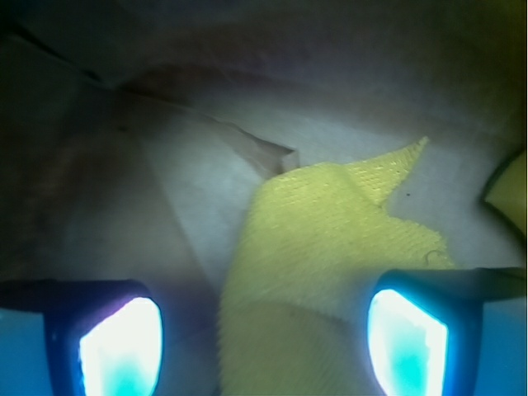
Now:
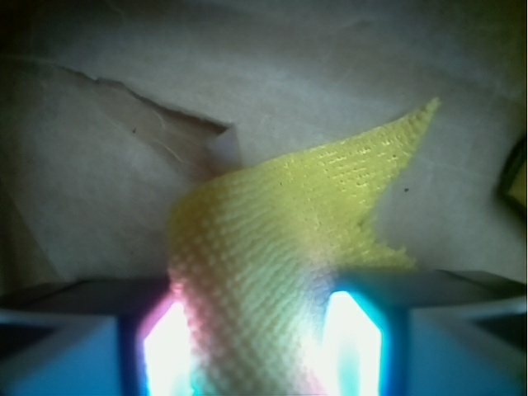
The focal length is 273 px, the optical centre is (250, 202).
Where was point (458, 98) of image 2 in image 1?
[447, 134]
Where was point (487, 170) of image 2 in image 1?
[472, 183]
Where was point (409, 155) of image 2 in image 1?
[408, 172]
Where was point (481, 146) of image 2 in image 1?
[467, 166]
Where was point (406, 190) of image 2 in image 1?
[408, 194]
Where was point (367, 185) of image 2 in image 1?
[379, 189]
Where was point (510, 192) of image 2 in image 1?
[487, 199]
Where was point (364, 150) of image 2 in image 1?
[378, 167]
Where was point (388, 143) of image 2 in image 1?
[394, 163]
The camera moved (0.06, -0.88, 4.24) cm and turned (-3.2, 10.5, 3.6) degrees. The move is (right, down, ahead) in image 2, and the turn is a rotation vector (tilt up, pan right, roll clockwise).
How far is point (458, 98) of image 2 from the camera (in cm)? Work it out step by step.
Match in image 1: (447, 134)
Lens distortion: too large to triangulate
Depth by eye ~ 6.5 cm
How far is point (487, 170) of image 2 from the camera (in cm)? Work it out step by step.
Match in image 1: (472, 183)
Lens distortion: too large to triangulate
Depth by eye ~ 6.8 cm
